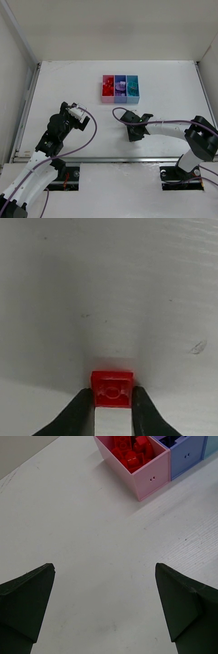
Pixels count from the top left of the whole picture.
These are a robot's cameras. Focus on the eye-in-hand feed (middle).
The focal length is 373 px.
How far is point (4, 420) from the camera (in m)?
0.164
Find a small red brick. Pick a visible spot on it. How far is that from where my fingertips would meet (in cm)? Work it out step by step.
Where the fingertips would meet: pixel (113, 395), depth ≈ 14.9 cm
Small red brick: pixel (112, 388), depth ≈ 14.4 cm
Ahead = object depth − fingertip depth = 14.4 − 14.9 = -0.5 cm
Right of the fingertips ≈ 0.0 cm
Down from the fingertips ≈ -0.3 cm
Straight-line distance = √(ahead² + right² + down²) = √((-0.5)² + 0.0² + (-0.3)²) = 0.6 cm
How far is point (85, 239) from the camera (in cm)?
11.6
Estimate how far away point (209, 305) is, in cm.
12.6
